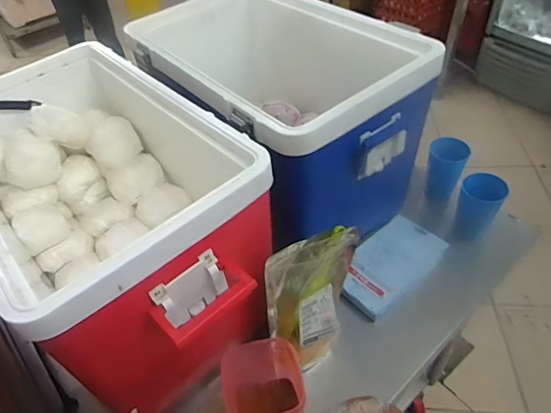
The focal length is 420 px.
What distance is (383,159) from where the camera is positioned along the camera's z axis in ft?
2.111

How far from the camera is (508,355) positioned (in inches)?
61.85

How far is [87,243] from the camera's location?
65.7cm

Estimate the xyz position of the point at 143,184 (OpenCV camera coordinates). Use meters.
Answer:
(-0.221, -0.037, 0.697)

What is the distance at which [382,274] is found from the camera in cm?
76.9

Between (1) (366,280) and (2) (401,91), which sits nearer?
(2) (401,91)

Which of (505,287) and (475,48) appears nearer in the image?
(505,287)

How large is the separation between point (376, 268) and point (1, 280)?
1.942ft

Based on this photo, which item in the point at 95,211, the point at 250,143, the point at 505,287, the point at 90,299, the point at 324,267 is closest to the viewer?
the point at 90,299

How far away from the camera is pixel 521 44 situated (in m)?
2.457

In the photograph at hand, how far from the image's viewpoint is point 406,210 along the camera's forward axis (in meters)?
0.940

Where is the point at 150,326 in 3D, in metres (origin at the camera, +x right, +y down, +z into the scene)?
(-0.132, 0.127, 0.439)

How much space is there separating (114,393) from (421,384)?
1023mm

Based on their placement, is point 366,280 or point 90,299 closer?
point 90,299

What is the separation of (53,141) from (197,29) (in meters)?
0.410

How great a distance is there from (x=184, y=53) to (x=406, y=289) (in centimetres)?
66.4

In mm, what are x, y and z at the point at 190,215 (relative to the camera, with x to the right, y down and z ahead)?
(-92, 9, 452)

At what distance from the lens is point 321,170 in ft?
1.919

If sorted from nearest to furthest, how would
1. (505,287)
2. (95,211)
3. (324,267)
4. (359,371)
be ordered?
(324,267)
(95,211)
(359,371)
(505,287)

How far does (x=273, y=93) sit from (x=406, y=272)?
0.532 m

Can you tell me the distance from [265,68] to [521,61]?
2100mm

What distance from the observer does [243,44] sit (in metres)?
0.949

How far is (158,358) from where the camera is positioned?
50.3 cm
